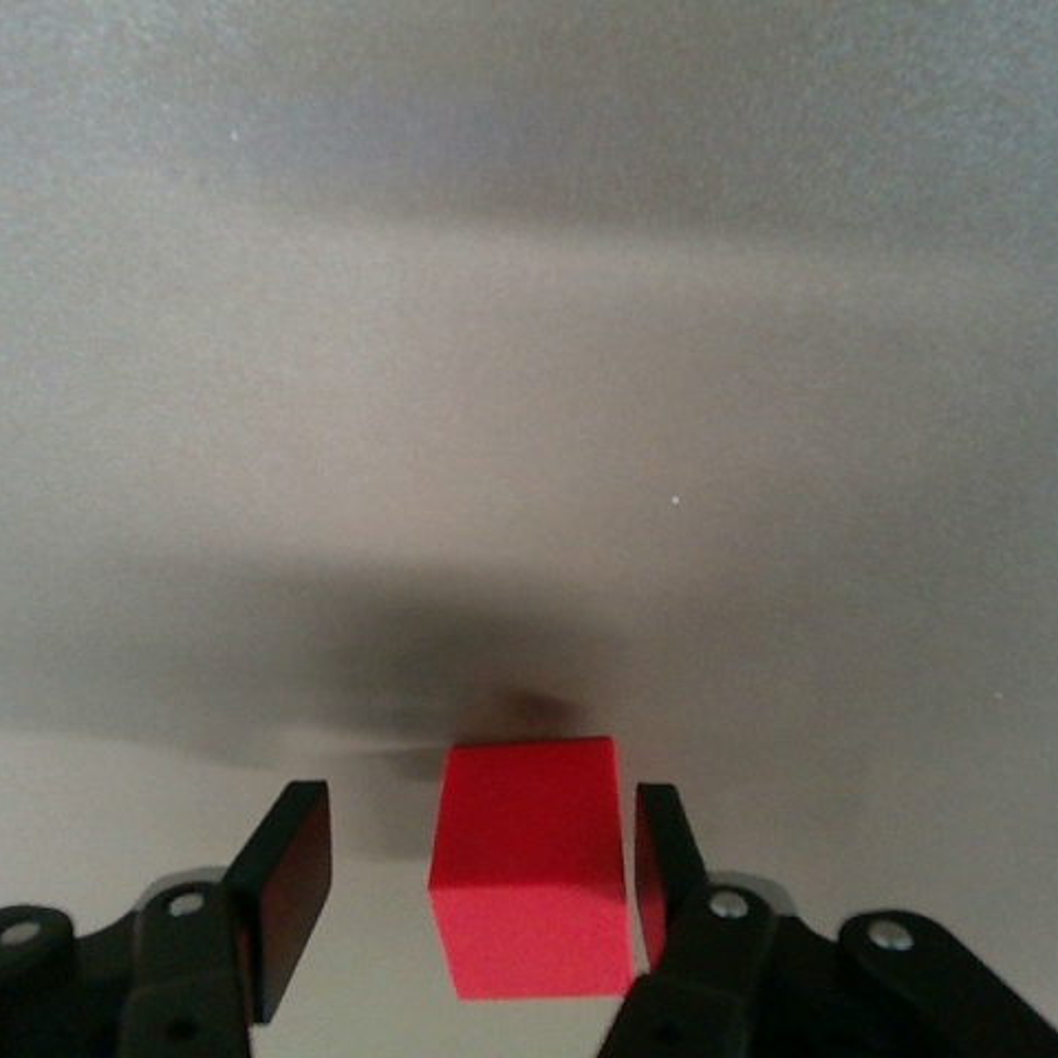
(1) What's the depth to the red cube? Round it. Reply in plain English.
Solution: It's about 6 inches away.
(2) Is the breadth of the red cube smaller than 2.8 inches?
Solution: Yes.
